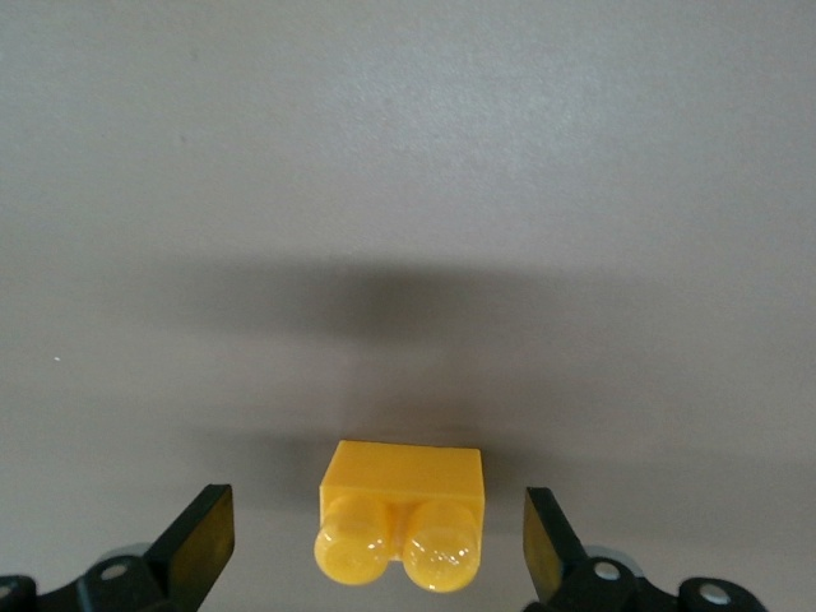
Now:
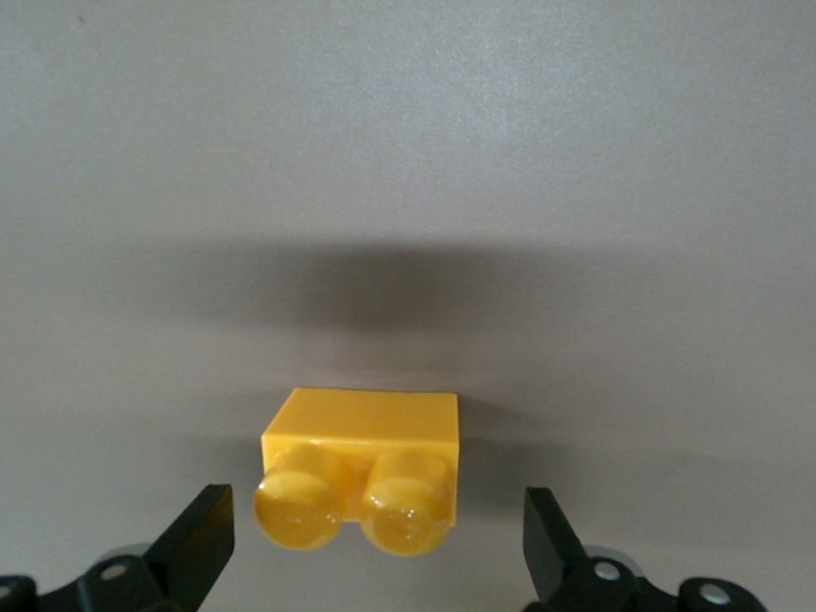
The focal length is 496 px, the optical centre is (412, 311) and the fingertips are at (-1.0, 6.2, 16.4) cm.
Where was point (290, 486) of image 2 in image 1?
[345, 532]
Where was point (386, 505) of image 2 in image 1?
[427, 550]
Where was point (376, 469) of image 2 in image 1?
[415, 517]
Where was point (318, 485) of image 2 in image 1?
[368, 530]
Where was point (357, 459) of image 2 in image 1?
[398, 506]
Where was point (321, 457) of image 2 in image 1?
[370, 505]
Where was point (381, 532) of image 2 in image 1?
[422, 572]
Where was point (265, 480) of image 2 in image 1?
[325, 525]
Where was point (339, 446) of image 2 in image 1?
[384, 497]
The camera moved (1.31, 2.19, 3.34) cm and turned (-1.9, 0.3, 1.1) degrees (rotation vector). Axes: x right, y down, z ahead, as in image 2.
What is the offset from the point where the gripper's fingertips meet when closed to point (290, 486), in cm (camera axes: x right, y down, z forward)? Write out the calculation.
Same point in image 1: (345, 532)
Lens distortion: small
Corrected for the turn = (345, 532) rotated by (1.9, -0.3, -1.1) degrees = (347, 514)
Parallax in x = 347 - 290 = 57 px
Pixels from centre = 347 - 412 = -65 px
Depth = (focal length * move right - pixels from centre * move ahead) / parallax = (496 * 1.31 - (-65) * 3.34) / 57 = (649.76 - (-217.1)) / 57 = 866.86 / 57 = 15.2 cm
Right of the camera = (x - centre x) * depth / focal length = (290 - 412) * 15.2 / 496 = -3.7 cm
Down from the camera = (y - centre y) * depth / focal length = (486 - 311) * 15.2 / 496 = 5.4 cm
From the fingertips = (right, down, depth) - fingertips = (-3.7, 5.4, 15.2) - (-1.0, 6.2, 16.4) = (-2.7, -0.8, -1.2) cm
Between the fingers? maybe
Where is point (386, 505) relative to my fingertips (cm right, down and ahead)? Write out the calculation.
Same point in image 1: (427, 550)
Lens distortion: small
Corrected for the turn = (427, 550) rotated by (1.9, -0.3, -1.1) degrees = (429, 530)
Parallax in x = 429 - 386 = 43 px
Pixels from centre = 429 - 412 = 17 px
Depth = (focal length * move right - pixels from centre * move ahead) / parallax = (496 * 1.31 - 17 * 3.34) / 43 = (649.76 - 56.78) / 43 = 592.98 / 43 = 13.8 cm
Right of the camera = (x - centre x) * depth / focal length = (386 - 412) * 13.8 / 496 = -0.7 cm
Down from the camera = (y - centre y) * depth / focal length = (505 - 311) * 13.8 / 496 = 5.4 cm
From the fingertips = (right, down, depth) - fingertips = (-0.7, 5.4, 13.8) - (-1.0, 6.2, 16.4) = (0.3, -0.8, -2.6) cm
Between the fingers? maybe
